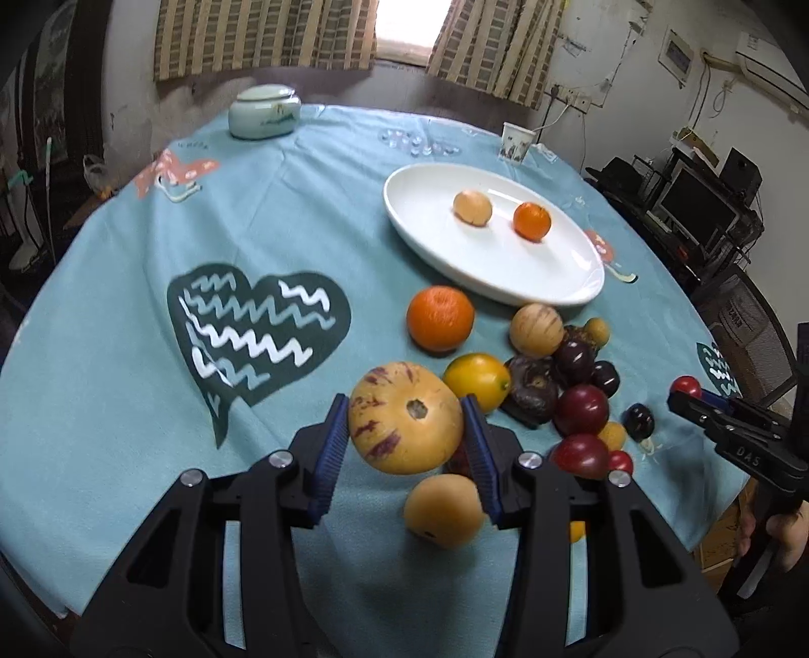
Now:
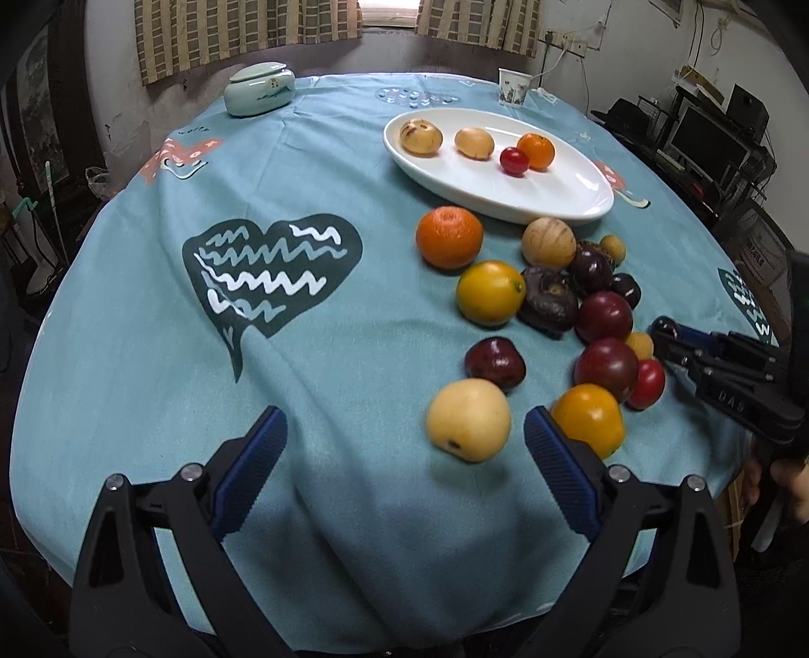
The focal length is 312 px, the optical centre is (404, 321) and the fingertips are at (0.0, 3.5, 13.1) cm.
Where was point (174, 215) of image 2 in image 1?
[162, 242]
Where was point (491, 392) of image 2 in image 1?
[467, 488]
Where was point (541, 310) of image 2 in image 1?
[522, 403]
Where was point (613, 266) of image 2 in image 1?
[596, 351]
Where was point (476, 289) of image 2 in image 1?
[463, 383]
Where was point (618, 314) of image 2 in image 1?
[596, 410]
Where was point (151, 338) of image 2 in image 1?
[130, 376]
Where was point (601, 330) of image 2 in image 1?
[578, 424]
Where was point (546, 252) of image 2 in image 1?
[533, 341]
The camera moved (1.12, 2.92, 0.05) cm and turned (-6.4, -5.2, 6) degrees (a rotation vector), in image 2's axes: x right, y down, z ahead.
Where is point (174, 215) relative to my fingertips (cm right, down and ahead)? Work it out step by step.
Same point in image 1: (162, 242)
Lens distortion: too large to triangulate
Estimated depth ≈ 21.9 cm
Right of the camera ≈ -21.4 cm
Down from the camera ≈ -9.9 cm
From the fingertips = (right, down, depth) - fingertips = (-21.4, -9.9, 21.9) - (0.0, 3.5, 13.1) = (-21.4, -13.4, 8.8) cm
Between the fingers? no
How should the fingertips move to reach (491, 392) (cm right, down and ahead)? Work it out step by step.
Same point in image 1: (467, 488)
Lens distortion: too large to triangulate
Estimated depth ≈ 13.1 cm
Right of the camera ≈ 3.9 cm
Down from the camera ≈ 3.1 cm
From the fingertips = (right, down, depth) - fingertips = (3.9, 3.1, 13.1) - (0.0, 3.5, 13.1) = (3.9, -0.4, 0.0) cm
Between the fingers? maybe
